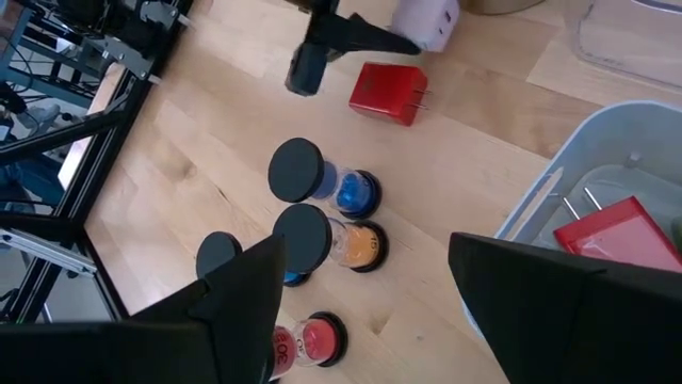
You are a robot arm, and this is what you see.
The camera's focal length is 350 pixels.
The red block @ 624,235 is located 170 millimeters from the end effector's fingertips.
For the fingertips to be even with the grey tray @ 597,182, the arm must advance 119 millimeters.
With respect to the gripper tips, the lateral displacement of the grey tray @ 597,182 is 160 millimeters right.
